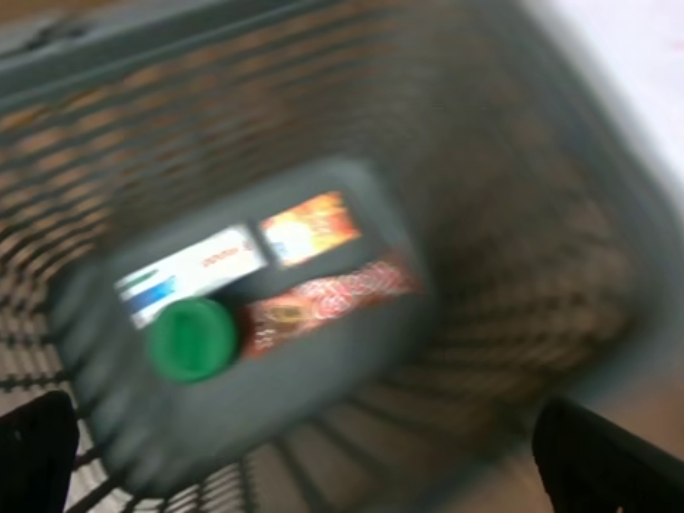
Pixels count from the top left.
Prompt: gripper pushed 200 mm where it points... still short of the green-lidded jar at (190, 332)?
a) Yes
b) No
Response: a

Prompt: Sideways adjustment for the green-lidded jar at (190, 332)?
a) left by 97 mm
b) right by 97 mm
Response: a

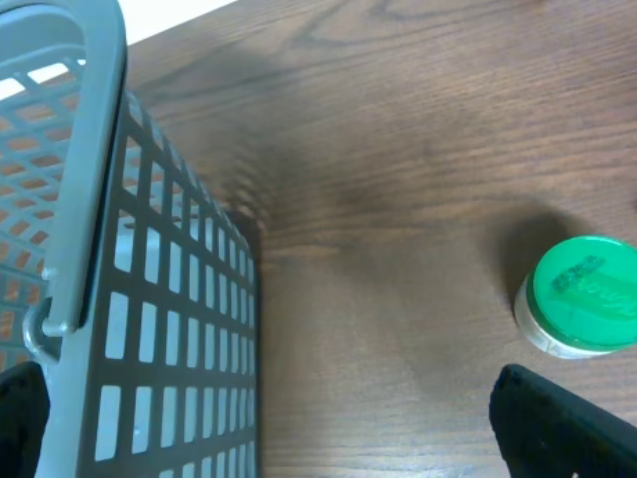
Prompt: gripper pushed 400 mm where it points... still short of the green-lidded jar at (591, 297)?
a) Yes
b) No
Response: b

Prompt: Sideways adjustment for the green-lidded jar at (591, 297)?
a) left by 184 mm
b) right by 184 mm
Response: b

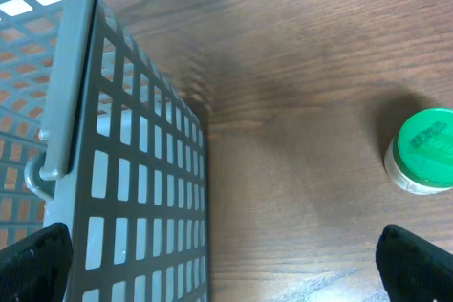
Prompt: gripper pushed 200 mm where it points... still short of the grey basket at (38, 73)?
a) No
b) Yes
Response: b

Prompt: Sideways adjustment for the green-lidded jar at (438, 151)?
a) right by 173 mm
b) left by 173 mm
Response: a

